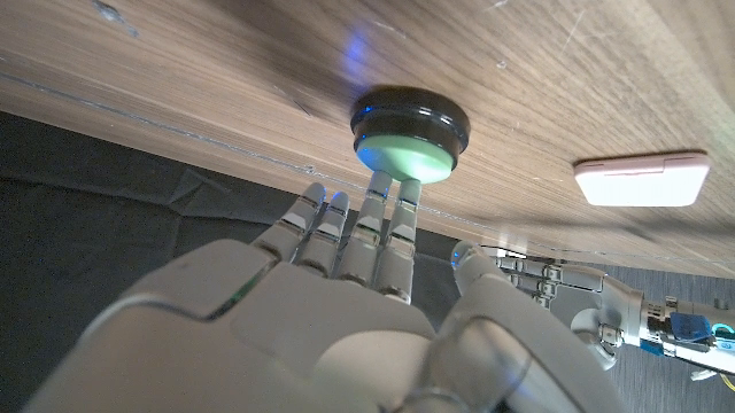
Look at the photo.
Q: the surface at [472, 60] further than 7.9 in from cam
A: No.
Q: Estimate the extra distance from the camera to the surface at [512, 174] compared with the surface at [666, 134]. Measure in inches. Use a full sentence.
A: Along the optical axis, the surface at [512, 174] lies beyond the surface at [666, 134] by 2.9 in.
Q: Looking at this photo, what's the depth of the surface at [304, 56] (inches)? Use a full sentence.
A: In this image, the depth of the surface at [304, 56] is roughly 4.3 in.
